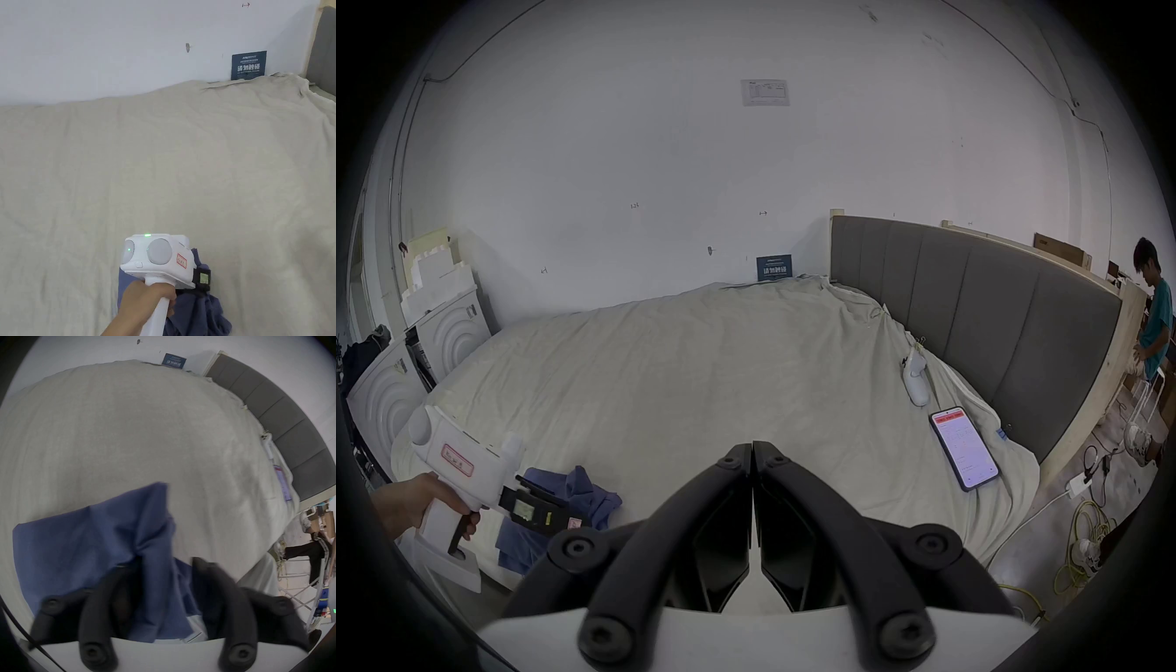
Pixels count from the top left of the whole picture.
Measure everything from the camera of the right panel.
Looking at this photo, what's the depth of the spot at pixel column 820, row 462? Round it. 34 cm.
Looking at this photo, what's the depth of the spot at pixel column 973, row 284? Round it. 35 cm.
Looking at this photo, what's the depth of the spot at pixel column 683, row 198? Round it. 101 cm.
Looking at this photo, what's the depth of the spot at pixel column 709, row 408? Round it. 46 cm.
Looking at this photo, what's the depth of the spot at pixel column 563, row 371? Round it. 59 cm.
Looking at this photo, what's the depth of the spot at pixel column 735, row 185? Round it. 102 cm.
